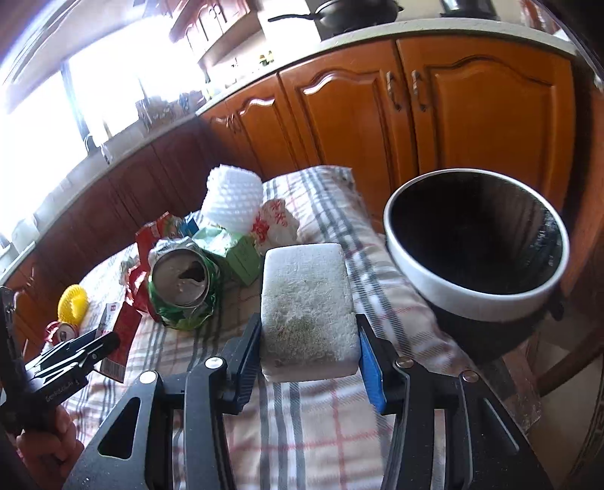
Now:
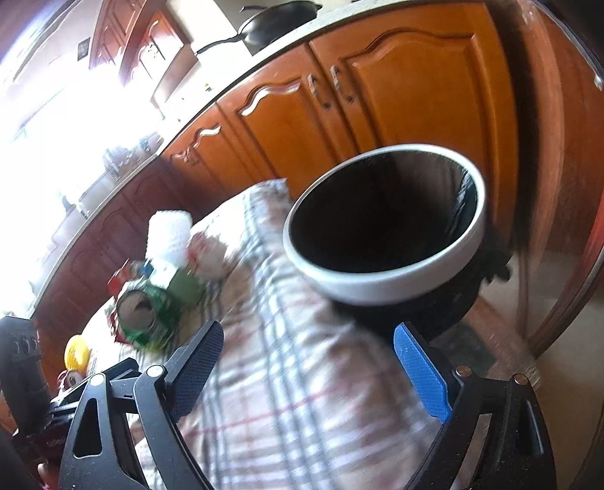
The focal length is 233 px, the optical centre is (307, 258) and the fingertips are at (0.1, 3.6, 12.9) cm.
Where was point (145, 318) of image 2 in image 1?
[192, 290]
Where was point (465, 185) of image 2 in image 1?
[546, 229]
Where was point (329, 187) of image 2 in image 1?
[418, 191]
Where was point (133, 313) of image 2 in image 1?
[175, 281]
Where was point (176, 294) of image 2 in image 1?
[231, 266]
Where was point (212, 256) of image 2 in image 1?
[287, 232]
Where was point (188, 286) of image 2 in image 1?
[249, 259]
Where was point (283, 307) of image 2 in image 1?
[390, 311]
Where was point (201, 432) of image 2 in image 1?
[259, 447]
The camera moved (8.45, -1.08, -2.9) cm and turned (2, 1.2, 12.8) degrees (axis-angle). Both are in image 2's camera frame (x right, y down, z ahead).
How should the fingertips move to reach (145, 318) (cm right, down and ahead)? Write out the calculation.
Same point in image 1: (192, 290)
Lens distortion: too large to triangulate
Depth by eye ≈ 19.9 cm
Right of the camera ≈ -17.3 cm
Down from the camera ≈ 6.3 cm
From the fingertips = (right, down, depth) − fingertips = (-17.3, 6.3, 19.9) − (0.1, 3.6, 12.9) = (-17.4, 2.7, 7.0) cm
Would the fingertips close on that exact spot? no
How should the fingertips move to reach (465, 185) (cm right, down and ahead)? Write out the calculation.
Same point in image 1: (546, 229)
Lens distortion: too large to triangulate
Depth by eye ≈ 18.1 cm
Right of the camera ≈ 15.4 cm
Down from the camera ≈ -7.2 cm
From the fingertips = (right, down, depth) − fingertips = (15.4, -7.2, 18.1) − (0.1, 3.6, 12.9) = (15.3, -10.8, 5.2) cm
Would the fingertips close on that exact spot? no
